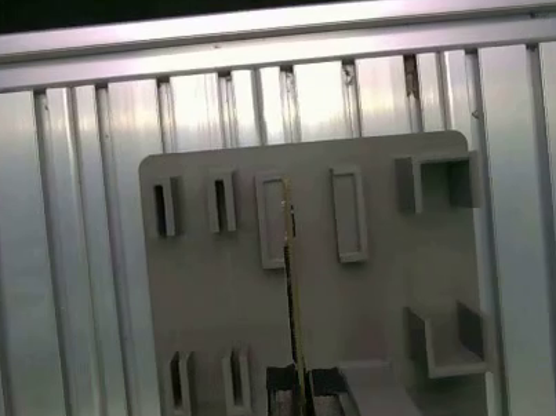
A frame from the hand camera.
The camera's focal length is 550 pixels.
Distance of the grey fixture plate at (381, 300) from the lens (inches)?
13.7 inches
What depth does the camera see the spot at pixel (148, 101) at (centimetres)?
34.6 centimetres
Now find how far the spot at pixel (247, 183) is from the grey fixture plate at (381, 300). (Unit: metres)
0.112 metres
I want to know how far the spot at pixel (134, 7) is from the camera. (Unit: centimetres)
113.1 centimetres
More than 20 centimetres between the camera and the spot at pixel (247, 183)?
yes
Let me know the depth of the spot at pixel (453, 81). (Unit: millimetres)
348 millimetres
